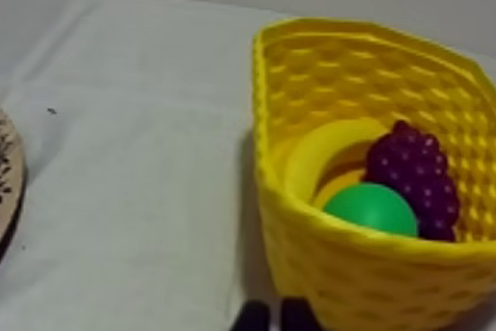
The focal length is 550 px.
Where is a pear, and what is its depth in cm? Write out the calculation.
Location: (372, 208)
Edge pixels: (332, 196), (415, 216)
Apparent size = sqrt((415 - 332)^2 + (216 - 196)^2) = 85 px
True size ≈ 5.3 cm
Distance = focal length * true size / apparent size = 550 * 5.3 / 85 = 34.3 cm
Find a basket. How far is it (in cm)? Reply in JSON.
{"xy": [372, 281], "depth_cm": 26.1}
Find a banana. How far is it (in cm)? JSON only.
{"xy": [322, 152], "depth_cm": 39.1}
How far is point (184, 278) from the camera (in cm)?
33.1
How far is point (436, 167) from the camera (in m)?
0.380
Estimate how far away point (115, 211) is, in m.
0.359
